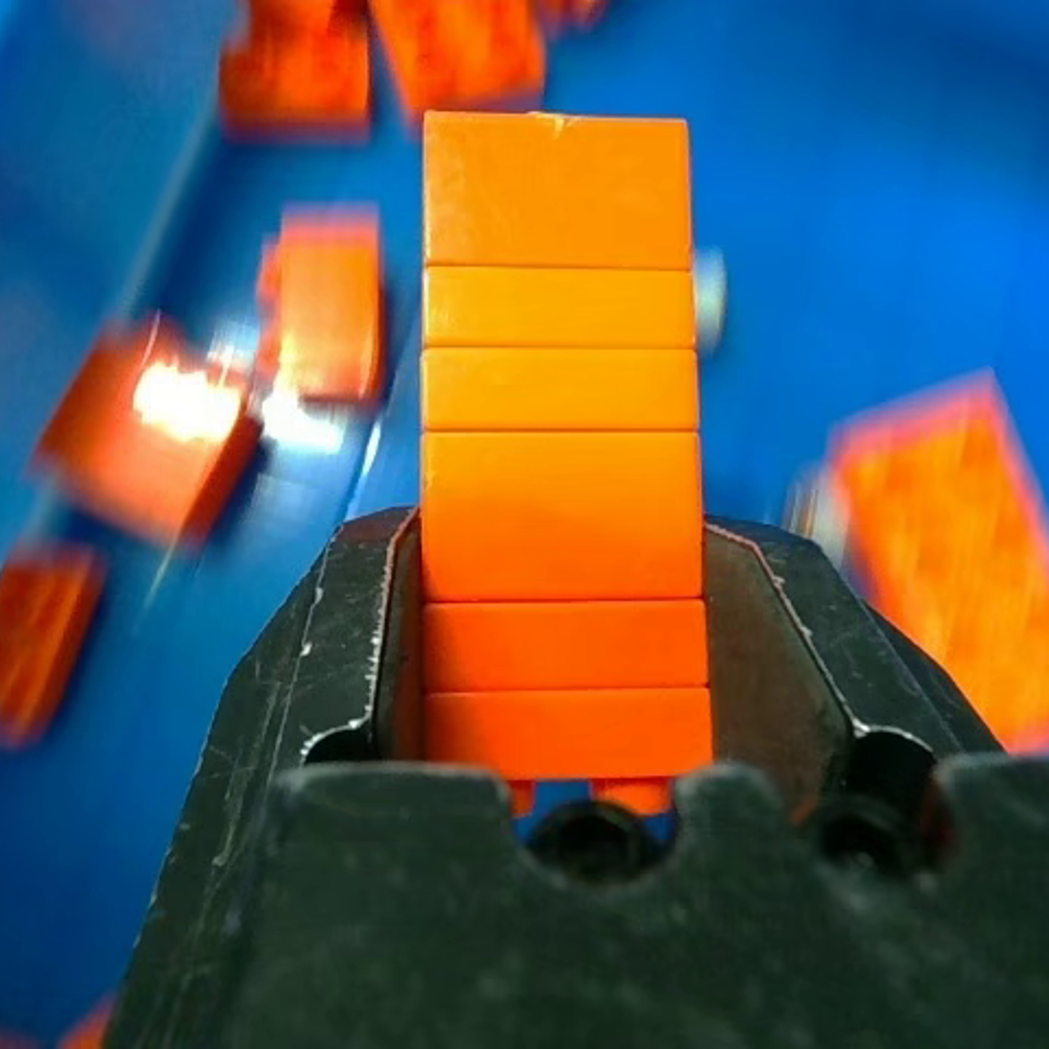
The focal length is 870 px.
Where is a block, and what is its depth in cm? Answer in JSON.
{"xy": [556, 414], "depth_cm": 9.7}
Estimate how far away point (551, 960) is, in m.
0.048
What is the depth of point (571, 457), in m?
0.097
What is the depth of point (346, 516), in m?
0.161
